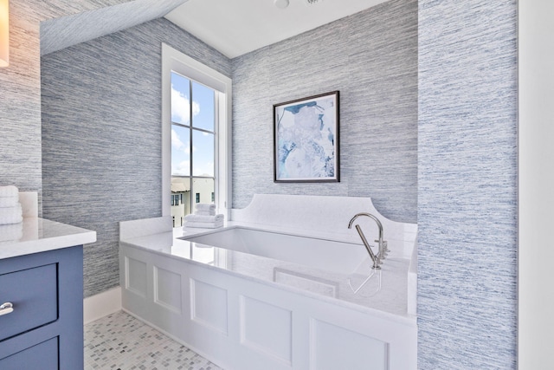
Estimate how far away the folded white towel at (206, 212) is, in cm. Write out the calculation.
Endpoints: (194, 212), (215, 212)
Physical span ≈ 22.2 cm
Apparent span = 215 − 194 = 21 px
Focal length ≈ 260 px
Depth = focal length × physical span / apparent span = 260 × 22.2 / 21 = 274.9 cm
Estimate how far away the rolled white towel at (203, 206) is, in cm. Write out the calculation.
Endpoints: (194, 206), (215, 206)
Physical span ≈ 21.9 cm
Apparent span = 215 − 194 = 21 px
Depth = focal length × physical span / apparent span = 260 × 21.9 / 21 = 271.1 cm
